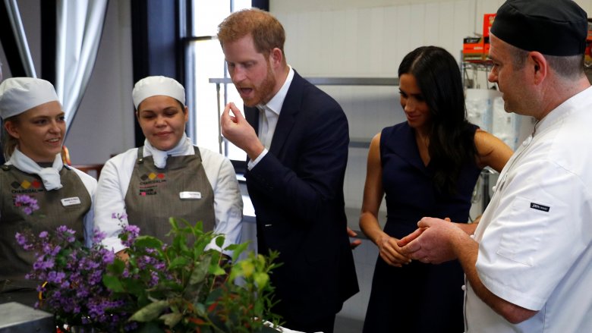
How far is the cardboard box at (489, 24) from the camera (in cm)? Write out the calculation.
Edge pixels: (492, 13), (484, 37)
Actual size ≈ 11.1 cm
Size in the image = √((492 - 484)² + (37 - 13)²) = 25 px
Focal length ≈ 620 px
Distance = focal length · actual size / size in the image = 620 · 11.1 / 25 = 275.3 cm
